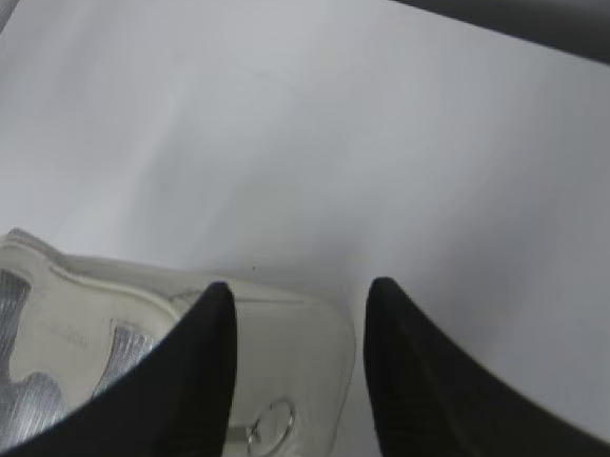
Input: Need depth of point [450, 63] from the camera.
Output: approximately 29.4 cm
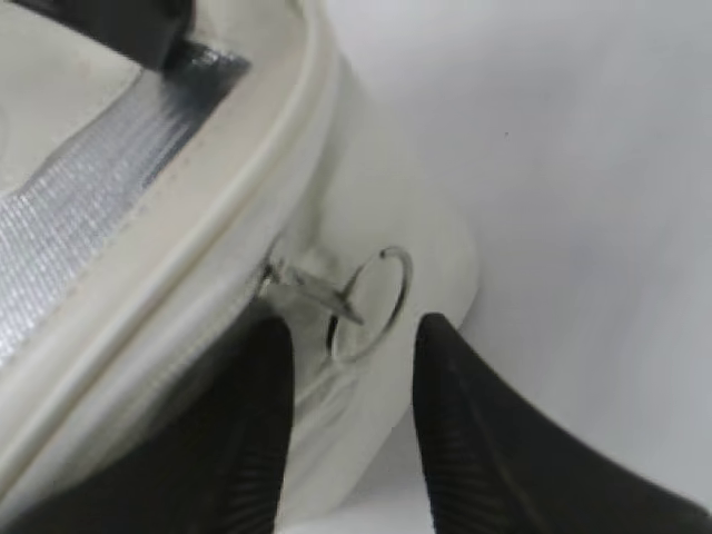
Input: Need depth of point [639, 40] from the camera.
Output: approximately 17.9 cm
